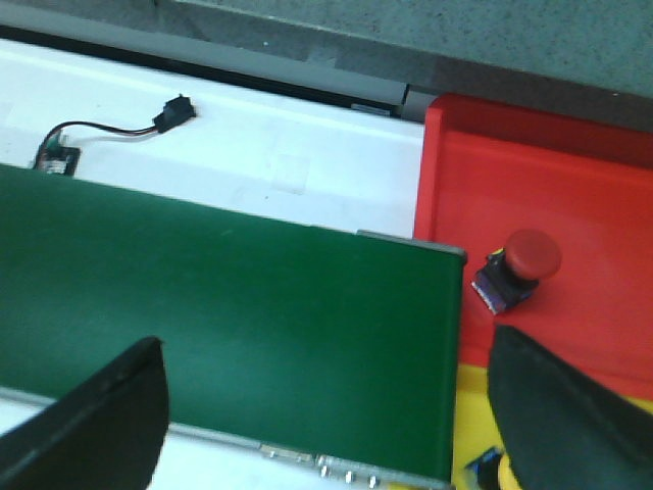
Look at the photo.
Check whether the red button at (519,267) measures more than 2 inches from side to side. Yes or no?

No

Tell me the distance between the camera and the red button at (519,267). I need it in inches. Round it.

13

